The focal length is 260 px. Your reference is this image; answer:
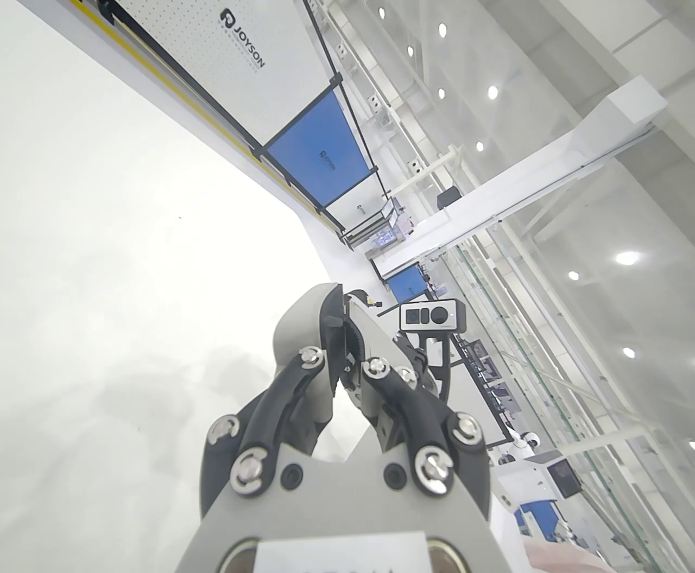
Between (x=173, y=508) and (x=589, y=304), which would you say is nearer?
(x=173, y=508)

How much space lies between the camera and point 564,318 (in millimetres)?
4185

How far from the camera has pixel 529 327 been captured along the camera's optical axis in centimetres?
472.4

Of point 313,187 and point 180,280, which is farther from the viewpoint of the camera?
point 313,187

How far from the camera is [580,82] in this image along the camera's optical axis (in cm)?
238.4

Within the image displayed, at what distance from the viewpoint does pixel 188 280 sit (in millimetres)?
264

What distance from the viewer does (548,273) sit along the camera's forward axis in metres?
4.302

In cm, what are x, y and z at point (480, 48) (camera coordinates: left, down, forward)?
(-184.2, -342.0, 319.8)

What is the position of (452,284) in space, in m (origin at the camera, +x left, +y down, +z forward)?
(-2.370, -0.373, 5.322)

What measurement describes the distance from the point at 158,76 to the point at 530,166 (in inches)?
143.59

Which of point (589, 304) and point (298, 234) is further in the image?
point (589, 304)

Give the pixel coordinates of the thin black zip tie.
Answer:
[343,337]

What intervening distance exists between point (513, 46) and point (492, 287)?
3670 millimetres

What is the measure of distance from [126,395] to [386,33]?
6.796 m

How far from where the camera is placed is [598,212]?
3.022 meters

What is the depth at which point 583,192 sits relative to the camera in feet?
10.149

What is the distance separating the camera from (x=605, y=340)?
12.239 ft

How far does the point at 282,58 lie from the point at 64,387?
2253mm
